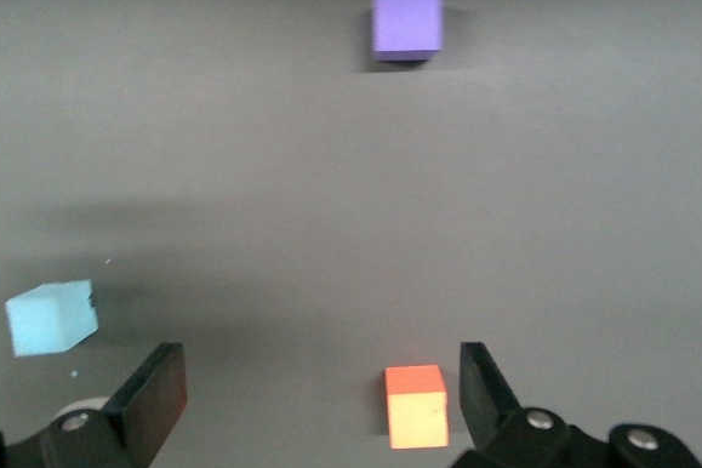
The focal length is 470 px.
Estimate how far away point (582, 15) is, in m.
0.507
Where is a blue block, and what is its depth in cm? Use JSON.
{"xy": [52, 319], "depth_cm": 50.4}
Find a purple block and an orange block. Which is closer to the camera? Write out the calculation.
Purple block: at (407, 21), depth ≈ 45.9 cm
Orange block: at (416, 406), depth ≈ 50.6 cm
Comparison: 45.9 < 50.6
Closer: purple block
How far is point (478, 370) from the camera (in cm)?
12.8
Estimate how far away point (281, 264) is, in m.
0.551
